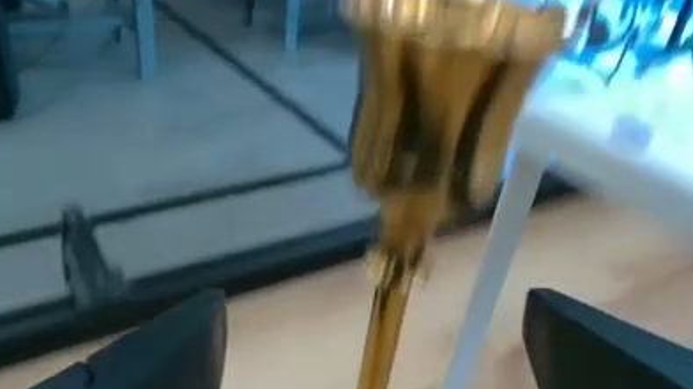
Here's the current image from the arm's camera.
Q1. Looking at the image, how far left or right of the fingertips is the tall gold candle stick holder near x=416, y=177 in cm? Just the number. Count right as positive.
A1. 0.4

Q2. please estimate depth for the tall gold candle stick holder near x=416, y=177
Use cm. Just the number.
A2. 8.8

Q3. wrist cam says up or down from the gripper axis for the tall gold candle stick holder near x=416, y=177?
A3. up

